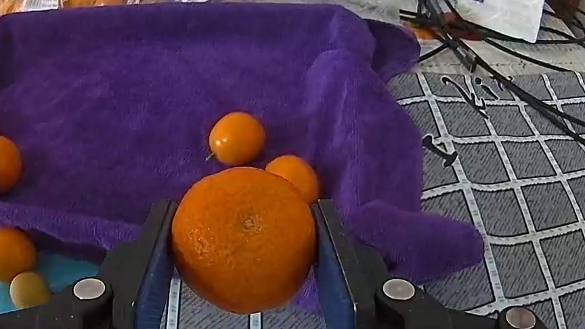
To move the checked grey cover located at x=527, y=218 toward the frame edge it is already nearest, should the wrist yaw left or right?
left

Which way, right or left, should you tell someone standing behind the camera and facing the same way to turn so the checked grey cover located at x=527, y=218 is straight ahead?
right

